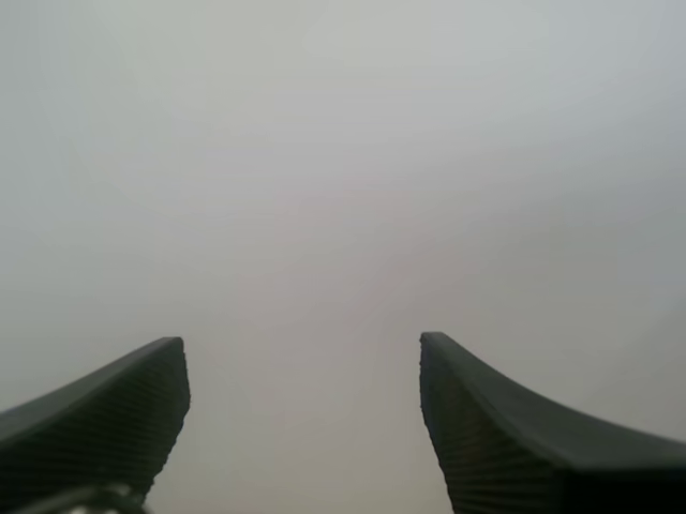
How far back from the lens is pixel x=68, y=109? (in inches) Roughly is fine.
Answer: approx. 14 in
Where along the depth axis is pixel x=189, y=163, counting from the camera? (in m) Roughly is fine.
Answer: approx. 0.38 m
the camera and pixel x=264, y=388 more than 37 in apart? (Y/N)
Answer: N
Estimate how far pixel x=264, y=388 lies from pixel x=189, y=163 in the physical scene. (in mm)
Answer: approx. 237 mm
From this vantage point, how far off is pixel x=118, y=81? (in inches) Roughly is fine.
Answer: approx. 14 in
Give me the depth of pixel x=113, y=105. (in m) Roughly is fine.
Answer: approx. 0.37 m
